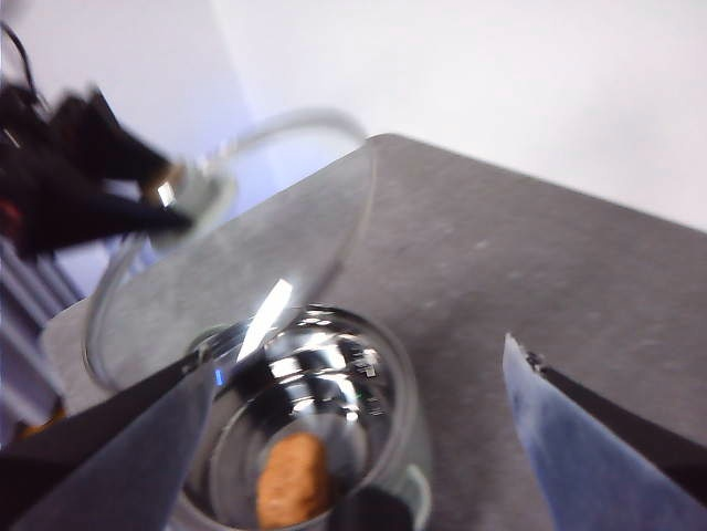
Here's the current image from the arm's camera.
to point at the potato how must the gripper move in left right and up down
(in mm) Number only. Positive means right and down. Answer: -57, 246
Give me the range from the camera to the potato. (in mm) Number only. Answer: 417
